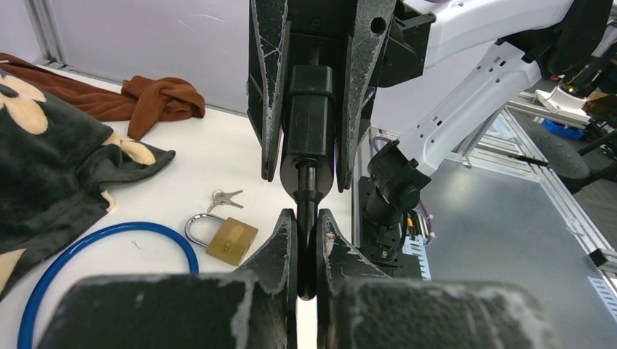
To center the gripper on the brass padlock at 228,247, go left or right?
Going by the photo, left.
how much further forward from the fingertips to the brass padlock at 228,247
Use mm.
123 millimetres more.
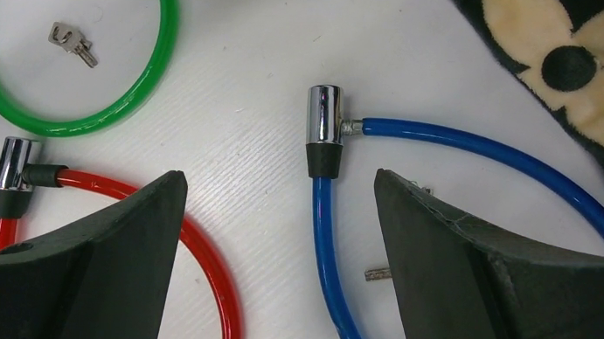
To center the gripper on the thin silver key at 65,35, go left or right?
Going by the photo, left.
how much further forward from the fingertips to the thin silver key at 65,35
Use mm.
179 millimetres more.
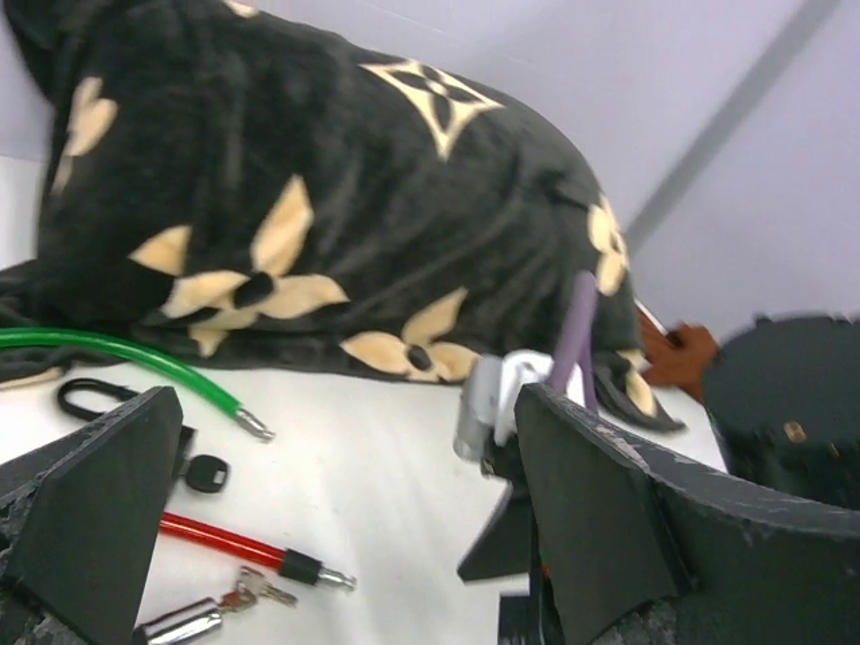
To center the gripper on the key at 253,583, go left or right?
Going by the photo, left.
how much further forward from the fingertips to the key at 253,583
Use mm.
21 millimetres more.
